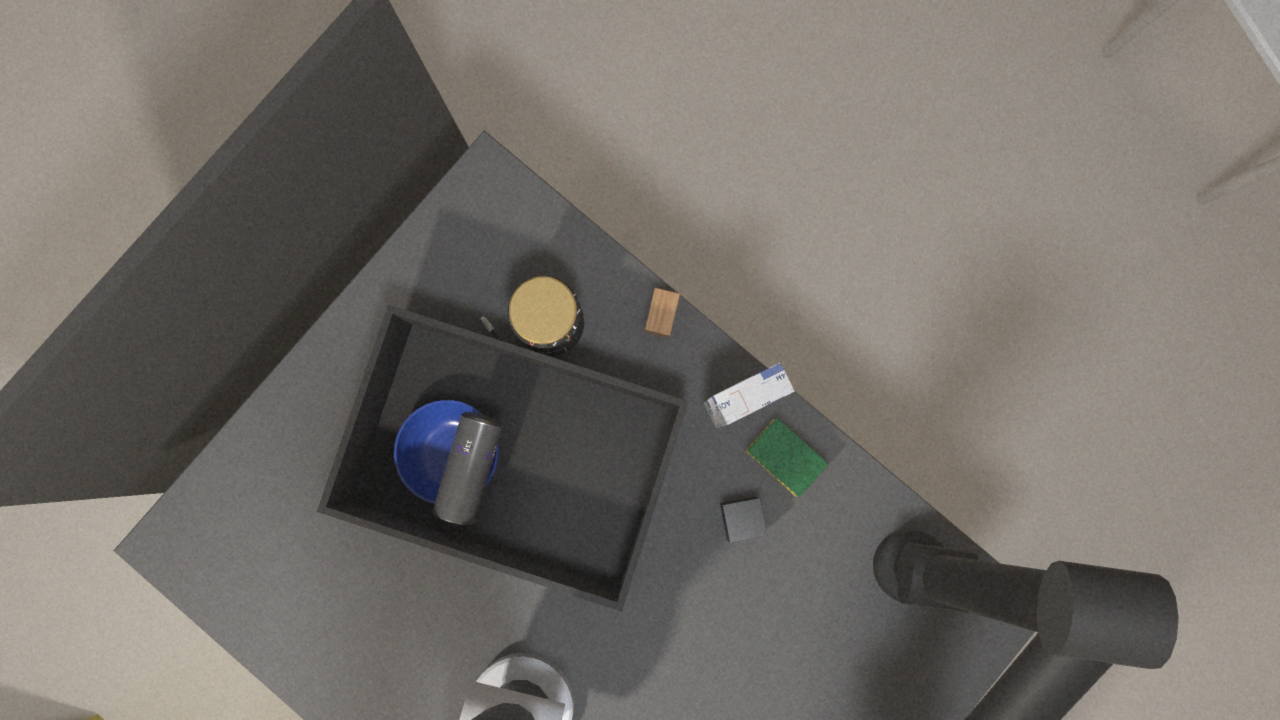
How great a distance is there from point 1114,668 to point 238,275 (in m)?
1.902

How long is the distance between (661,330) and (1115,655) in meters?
0.727

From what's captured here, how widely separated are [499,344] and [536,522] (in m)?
0.251

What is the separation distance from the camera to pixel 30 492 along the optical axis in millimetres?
1348

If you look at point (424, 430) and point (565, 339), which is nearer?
point (565, 339)

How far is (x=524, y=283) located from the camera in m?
1.300

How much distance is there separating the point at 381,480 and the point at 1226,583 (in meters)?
1.831

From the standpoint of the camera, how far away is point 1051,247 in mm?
2358

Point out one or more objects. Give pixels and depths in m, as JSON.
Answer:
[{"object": "block", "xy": [662, 312], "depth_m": 1.402}, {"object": "can", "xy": [467, 469], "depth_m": 1.316}]

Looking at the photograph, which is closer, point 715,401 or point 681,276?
point 715,401

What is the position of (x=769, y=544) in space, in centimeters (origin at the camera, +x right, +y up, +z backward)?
(16.7, -23.8, -140.9)

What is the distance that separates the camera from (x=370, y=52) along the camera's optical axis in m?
1.276

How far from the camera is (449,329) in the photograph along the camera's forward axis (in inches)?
51.58

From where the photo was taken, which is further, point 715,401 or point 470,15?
point 470,15

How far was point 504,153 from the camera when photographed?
57.13 inches

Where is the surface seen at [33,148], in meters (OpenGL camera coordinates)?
(-1.316, 0.459, -2.367)

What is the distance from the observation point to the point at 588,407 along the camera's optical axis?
55.89 inches

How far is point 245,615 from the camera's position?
139.8cm
